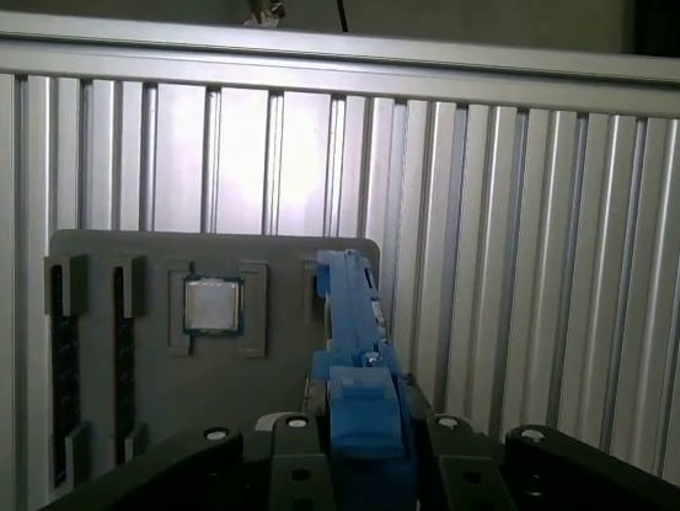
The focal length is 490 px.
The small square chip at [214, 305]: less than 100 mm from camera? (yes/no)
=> no
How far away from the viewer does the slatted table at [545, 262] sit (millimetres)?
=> 327 mm
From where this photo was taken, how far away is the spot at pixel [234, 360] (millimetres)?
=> 309 mm
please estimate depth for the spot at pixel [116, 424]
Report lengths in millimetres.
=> 291 mm
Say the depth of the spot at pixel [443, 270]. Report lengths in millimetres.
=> 323 mm
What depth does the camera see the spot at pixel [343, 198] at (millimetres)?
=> 313 mm
